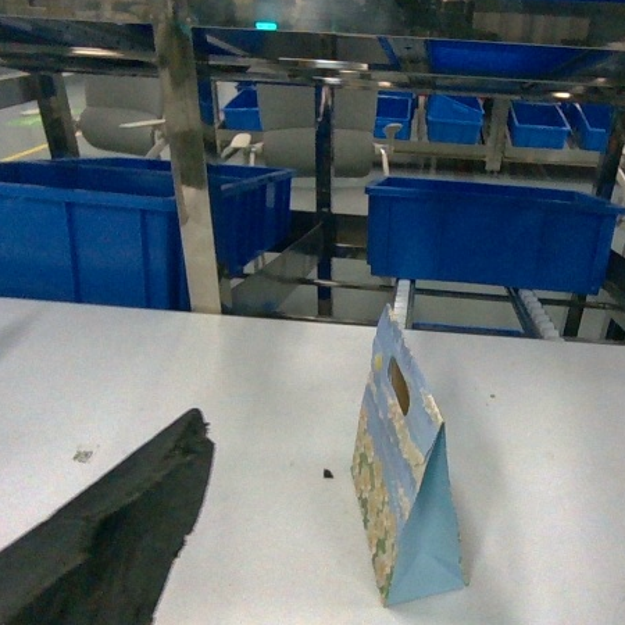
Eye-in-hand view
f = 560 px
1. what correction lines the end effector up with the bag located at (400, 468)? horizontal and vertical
left 0.002 metres, down 0.188 metres
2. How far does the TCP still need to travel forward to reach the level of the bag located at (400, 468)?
roughly 0.168 metres
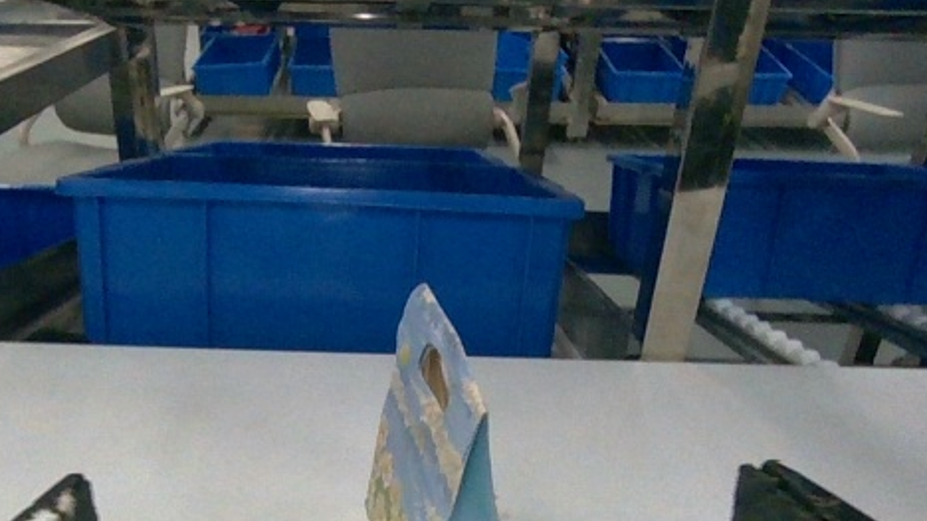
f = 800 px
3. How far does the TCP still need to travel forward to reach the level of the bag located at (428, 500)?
roughly 0.215 metres
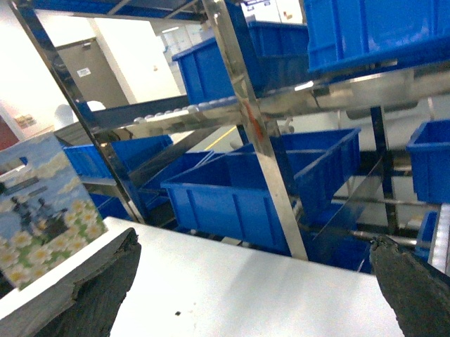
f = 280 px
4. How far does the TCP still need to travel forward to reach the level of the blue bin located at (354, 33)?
roughly 0.283 metres
